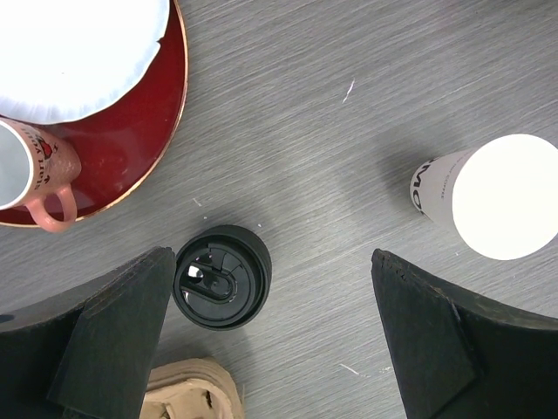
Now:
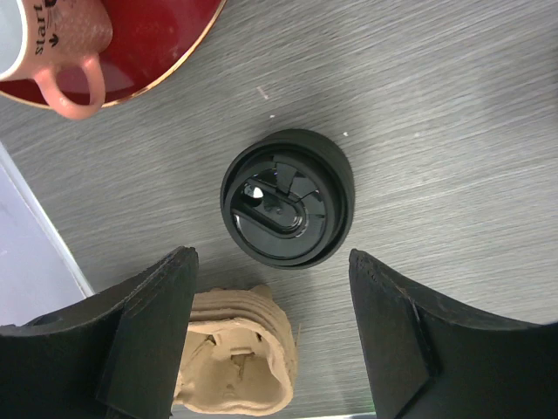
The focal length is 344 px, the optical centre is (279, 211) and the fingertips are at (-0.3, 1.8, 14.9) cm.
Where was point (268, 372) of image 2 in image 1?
out of view
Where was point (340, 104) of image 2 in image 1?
[253, 205]
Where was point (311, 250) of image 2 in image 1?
[242, 309]
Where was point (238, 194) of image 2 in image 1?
[184, 275]
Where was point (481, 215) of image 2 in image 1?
[363, 271]
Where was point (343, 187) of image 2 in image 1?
[260, 262]
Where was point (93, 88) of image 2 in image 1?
[66, 208]
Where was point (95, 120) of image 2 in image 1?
[61, 233]
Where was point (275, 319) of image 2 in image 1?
[221, 378]
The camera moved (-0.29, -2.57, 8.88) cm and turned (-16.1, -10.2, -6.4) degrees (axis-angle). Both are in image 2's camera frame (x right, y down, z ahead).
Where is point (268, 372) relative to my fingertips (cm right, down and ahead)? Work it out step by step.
Match in image 1: out of view, so can't triangulate
Depth by eye ~ 29.6 cm
Right of the camera ~ -0.9 cm
Down from the camera ~ 14.0 cm
Offset = (right, down, depth) - fingertips = (-0.9, 14.0, 29.6) - (-0.3, 1.8, 14.9) = (-0.6, 12.2, 14.7) cm
If I closed now, would that point be between the fingertips? no
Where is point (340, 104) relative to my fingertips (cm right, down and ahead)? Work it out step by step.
Match in image 1: (253, 205)
Lens distortion: small
Corrected for the turn = (253, 205) rotated by (16.1, 10.2, 6.4) degrees = (321, 105)
Disparity in x = 321 - 340 = -19 px
Pixels from centre = 321 - 279 = 42 px
Depth = (focal length * move right - pixels from centre * move ahead) / disparity = (344 * (-0.29) - 42 * 8.88) / (-19) = (-99.76 - 372.96) / (-19) = -472.72 / (-19) = 24.9 cm
Right of the camera = (x - centre x) * depth / focal length = (340 - 279) * 24.9 / 344 = 4.4 cm
Down from the camera = (y - centre y) * depth / focal length = (104 - 211) * 24.9 / 344 = -7.7 cm
Offset = (right, down, depth) - fingertips = (4.4, -7.7, 24.9) - (-0.3, 1.8, 14.9) = (4.7, -9.5, 10.0) cm
If I closed now, would that point be between the fingertips? no
